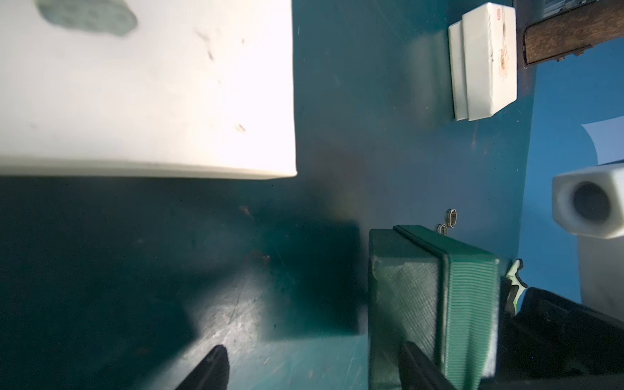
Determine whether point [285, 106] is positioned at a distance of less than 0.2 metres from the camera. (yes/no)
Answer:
yes
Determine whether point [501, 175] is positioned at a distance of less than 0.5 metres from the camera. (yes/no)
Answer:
yes
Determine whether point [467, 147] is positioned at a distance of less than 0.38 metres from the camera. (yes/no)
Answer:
yes
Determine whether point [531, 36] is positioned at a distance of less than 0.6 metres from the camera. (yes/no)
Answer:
yes
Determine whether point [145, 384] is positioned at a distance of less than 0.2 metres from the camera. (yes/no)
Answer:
yes
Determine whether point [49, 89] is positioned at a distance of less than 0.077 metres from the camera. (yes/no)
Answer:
yes
